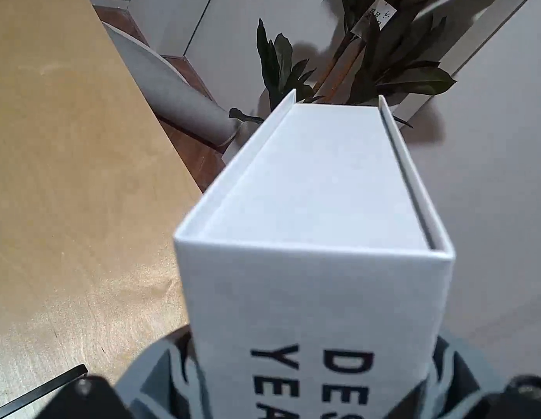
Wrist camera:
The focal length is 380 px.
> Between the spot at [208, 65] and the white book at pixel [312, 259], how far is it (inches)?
About 88.9 inches
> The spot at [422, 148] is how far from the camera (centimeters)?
About 136.4 centimeters
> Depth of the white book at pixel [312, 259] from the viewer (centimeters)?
About 6.4 centimeters
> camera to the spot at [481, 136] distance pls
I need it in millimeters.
About 1202 millimeters
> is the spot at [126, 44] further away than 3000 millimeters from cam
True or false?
False
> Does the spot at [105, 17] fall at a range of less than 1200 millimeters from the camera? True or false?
False
